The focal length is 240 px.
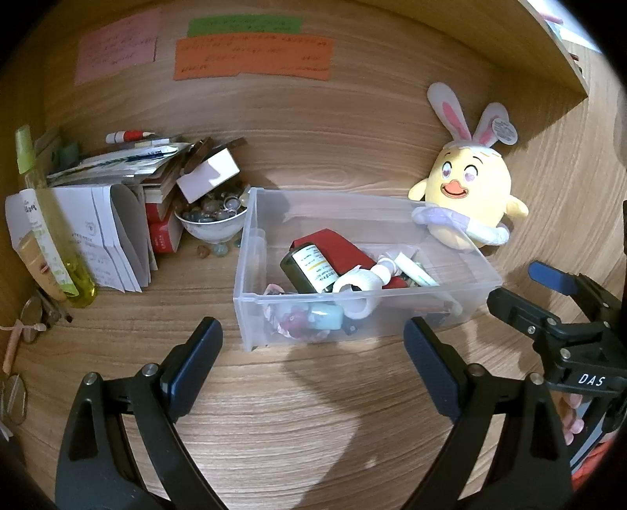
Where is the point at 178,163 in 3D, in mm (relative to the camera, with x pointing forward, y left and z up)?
(241, 160, 108)

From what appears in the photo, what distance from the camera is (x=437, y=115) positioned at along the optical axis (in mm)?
318

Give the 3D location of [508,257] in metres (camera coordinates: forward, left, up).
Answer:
(0.328, -0.350, -0.006)

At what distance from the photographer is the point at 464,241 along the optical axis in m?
0.257

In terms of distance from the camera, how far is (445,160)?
1.060 ft

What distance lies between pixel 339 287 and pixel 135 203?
22.0 cm

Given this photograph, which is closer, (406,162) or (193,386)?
(193,386)

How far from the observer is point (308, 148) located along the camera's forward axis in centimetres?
33.1

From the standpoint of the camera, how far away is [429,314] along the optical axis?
0.683 ft

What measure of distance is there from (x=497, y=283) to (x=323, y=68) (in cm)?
33.9

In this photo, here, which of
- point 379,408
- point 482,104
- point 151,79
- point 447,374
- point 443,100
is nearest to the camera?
point 447,374

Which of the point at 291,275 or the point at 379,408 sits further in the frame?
the point at 291,275

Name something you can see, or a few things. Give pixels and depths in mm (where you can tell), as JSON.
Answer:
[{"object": "yellow-green spray bottle", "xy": [50, 219]}, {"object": "red card", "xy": [345, 251], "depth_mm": 269}, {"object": "white label", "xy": [309, 271], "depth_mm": 215}, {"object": "clear plastic bin", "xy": [248, 251]}]

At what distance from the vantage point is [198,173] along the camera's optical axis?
243 millimetres

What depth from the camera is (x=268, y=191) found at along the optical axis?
0.886 feet

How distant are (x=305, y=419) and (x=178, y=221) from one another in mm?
267

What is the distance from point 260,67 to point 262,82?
23 mm

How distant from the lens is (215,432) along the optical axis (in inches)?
5.34
